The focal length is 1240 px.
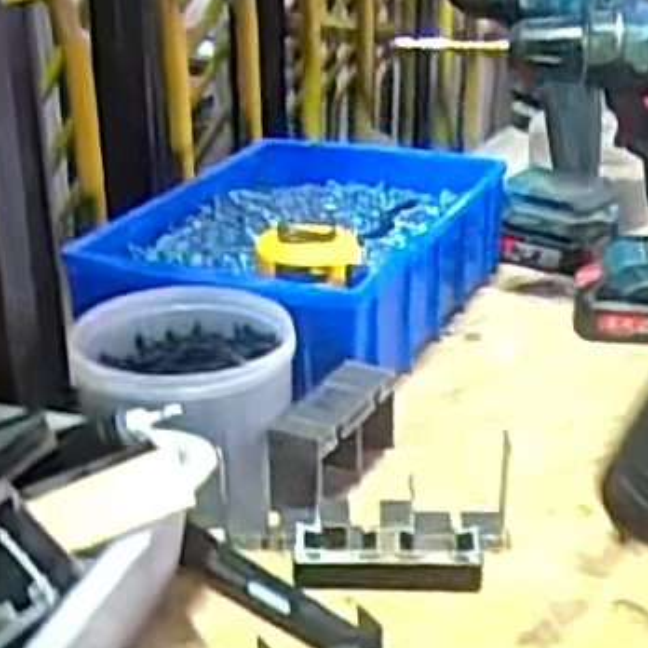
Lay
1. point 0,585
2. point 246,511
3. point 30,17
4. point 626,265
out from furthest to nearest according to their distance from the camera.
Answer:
point 30,17, point 626,265, point 246,511, point 0,585

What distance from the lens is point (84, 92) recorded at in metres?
1.061

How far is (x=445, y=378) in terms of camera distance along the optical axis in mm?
798

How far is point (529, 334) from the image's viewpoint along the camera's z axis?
87.1 cm

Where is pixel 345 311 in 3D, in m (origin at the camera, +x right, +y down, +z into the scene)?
(0.012, -0.007, 0.714)

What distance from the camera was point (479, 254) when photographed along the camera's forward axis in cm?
96.2

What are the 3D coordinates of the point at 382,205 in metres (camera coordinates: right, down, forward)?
(0.045, -0.090, 0.958)

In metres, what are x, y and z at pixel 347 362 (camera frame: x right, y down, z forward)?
(0.013, 0.022, 0.701)

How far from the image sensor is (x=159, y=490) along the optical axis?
52.7 cm

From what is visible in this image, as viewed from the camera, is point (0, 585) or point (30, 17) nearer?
point (0, 585)

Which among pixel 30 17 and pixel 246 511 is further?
pixel 30 17

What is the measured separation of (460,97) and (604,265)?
1.375 m

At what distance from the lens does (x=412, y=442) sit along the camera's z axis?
71.4 centimetres

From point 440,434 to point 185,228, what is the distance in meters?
0.255

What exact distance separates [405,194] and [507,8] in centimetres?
16.6

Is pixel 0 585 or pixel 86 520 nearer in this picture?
pixel 0 585

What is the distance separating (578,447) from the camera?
71.9 centimetres

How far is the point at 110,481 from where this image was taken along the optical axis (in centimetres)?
53.5

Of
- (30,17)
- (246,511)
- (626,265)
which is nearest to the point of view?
(246,511)

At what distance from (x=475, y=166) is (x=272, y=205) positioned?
6.09 inches

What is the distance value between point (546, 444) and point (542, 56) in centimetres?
25.5

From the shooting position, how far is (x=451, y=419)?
2.443 ft

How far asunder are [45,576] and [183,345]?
25.3cm
